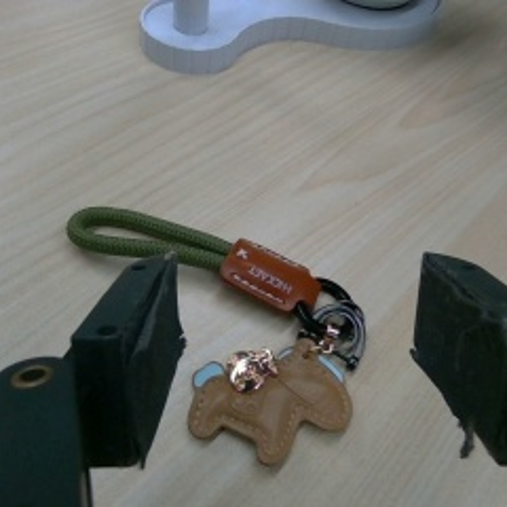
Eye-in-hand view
At full length, the red tag measures close to 4 centimeters.
The red tag has a width of 2 centimeters.
